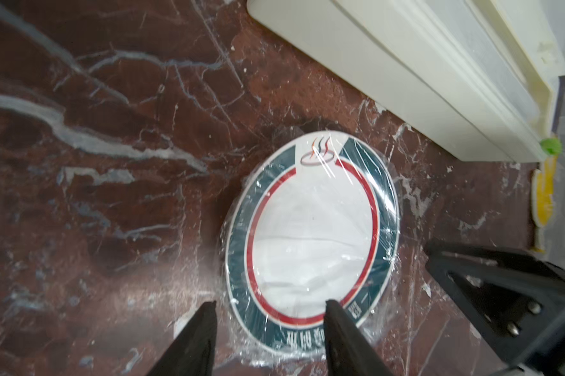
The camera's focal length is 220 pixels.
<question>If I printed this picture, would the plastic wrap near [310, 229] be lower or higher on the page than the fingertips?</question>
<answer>higher</answer>
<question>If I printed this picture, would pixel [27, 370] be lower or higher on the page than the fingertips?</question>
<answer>lower</answer>
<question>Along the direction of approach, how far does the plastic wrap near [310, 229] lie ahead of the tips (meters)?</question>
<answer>0.095 m</answer>
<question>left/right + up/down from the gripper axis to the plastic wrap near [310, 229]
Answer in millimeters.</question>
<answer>37 mm right, 28 mm down</answer>
